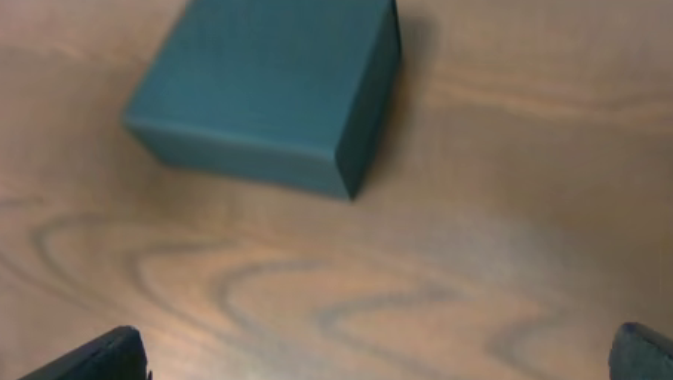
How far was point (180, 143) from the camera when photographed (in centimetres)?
43.0

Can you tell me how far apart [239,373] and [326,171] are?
17.4 cm

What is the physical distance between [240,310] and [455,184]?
0.212 meters

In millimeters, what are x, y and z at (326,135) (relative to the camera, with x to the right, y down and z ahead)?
(-7, -42, 371)

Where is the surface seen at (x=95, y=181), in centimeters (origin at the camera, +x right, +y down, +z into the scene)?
(-24.4, -0.9, 50.7)

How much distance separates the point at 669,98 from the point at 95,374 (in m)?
0.482

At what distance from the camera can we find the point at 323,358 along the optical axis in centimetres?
37.6

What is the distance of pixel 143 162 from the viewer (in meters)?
0.504

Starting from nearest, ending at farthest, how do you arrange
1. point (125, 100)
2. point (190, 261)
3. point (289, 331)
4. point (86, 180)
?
point (289, 331), point (190, 261), point (86, 180), point (125, 100)

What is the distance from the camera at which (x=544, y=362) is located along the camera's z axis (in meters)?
0.338

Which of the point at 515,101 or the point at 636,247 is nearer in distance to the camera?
the point at 636,247

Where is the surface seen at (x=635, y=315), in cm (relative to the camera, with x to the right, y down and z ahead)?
(22.0, 9.2, 33.8)

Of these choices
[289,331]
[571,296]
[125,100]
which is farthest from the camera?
[125,100]

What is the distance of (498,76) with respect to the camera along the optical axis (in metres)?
0.458

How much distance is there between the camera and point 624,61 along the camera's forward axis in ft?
1.424

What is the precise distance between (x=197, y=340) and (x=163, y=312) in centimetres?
4.3

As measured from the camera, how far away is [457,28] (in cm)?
49.6

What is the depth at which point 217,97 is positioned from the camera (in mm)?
412

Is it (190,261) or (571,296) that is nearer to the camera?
(571,296)

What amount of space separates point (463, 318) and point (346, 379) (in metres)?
0.101

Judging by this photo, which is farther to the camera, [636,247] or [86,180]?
[86,180]

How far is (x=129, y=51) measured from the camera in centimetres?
58.6
